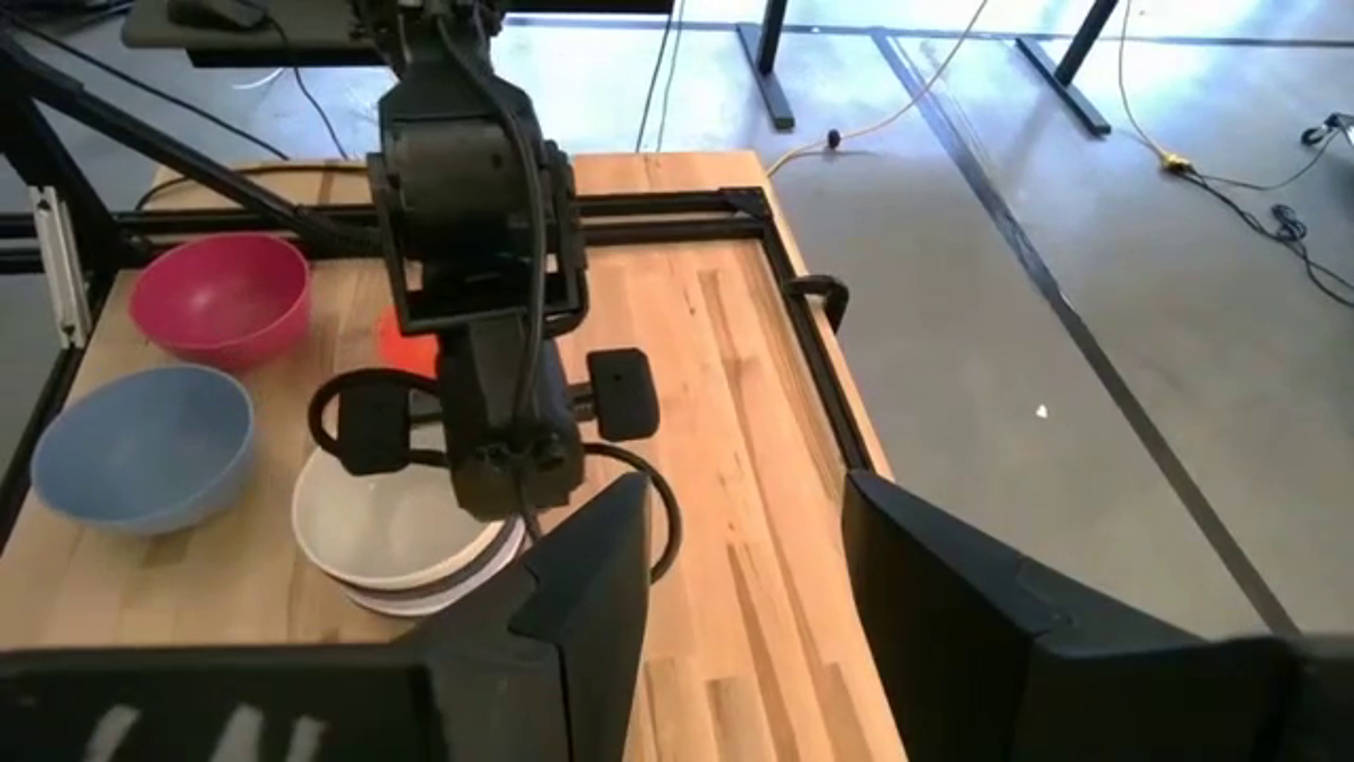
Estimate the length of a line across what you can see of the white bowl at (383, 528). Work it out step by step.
Actual size ≈ 12.8 cm
Opposite edges: (292, 511), (491, 543)
Apparent size = √((491 − 292)² + (543 − 511)²) = 202 px
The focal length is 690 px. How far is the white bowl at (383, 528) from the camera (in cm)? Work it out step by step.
Distance from the camera = focal length × actual size ÷ apparent size = 690 × 12.8 ÷ 202 = 43.7 cm
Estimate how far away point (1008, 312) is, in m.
2.187
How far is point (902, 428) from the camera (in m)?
1.845
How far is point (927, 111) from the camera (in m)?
2.924
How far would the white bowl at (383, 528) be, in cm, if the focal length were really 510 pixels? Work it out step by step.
Distance from the camera = focal length × actual size ÷ apparent size = 510 × 12.8 ÷ 202 = 32.3 cm
